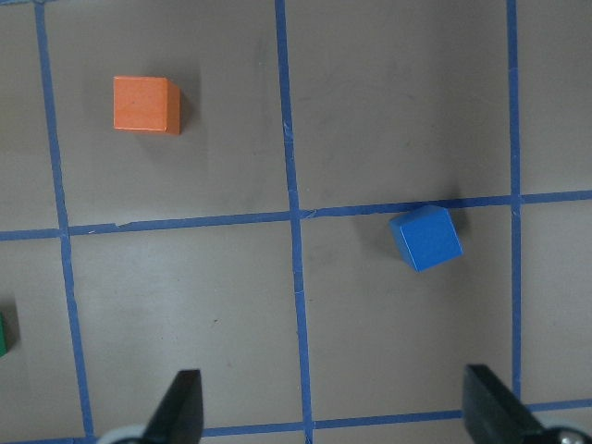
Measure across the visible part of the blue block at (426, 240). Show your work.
True span ≈ 5.8 cm
Edges: (415, 210), (436, 264)
Apparent span = √((436 - 415)² + (264 - 210)²) = 58 px
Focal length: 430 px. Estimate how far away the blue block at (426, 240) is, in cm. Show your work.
Distance = focal length × true span / apparent span = 430 × 5.8 / 58 = 43.0 cm
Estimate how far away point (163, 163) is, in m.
0.45
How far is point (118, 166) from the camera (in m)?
0.45
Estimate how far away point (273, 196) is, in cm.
45.6
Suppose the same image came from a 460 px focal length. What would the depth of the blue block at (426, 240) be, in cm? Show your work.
Distance = focal length × true span / apparent span = 460 × 5.8 / 58 = 46.0 cm
